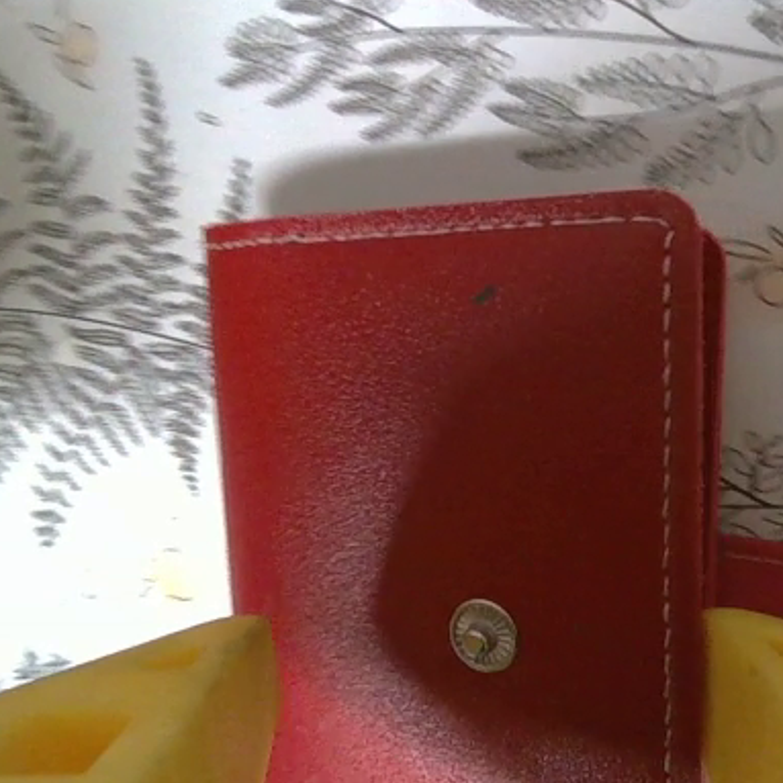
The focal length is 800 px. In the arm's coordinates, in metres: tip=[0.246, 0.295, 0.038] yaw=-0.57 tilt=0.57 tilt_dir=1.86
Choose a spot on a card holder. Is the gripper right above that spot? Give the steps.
Card holder: at (458, 471)
Going straight down, the gripper lands at: (496, 636)
Offset right in the picture ≈ -0.004 m
Offset up in the picture ≈ 0.021 m
Picture right, in the arm's axes = (cos(yaw), sin(yaw)) = (cos(-0.57), sin(-0.57)) = (0.842, -0.540)
Picture up, in the arm's axes = (-sin(yaw), cos(yaw)) = (0.540, 0.842)
Move = offset right * picture right + offset up * picture up = -0.004 * (0.842, -0.540) + 0.021 * (0.540, 0.842) = (0.008, 0.020) m
New position = tip + move = (0.246, 0.295) + (0.008, 0.020) = (0.254, 0.315) m
Distance to move = sqrt(0.008^2 + 0.020^2) = 0.022 m
Lined up (within 0.02 m)? 0.022 >= 0.02, so no
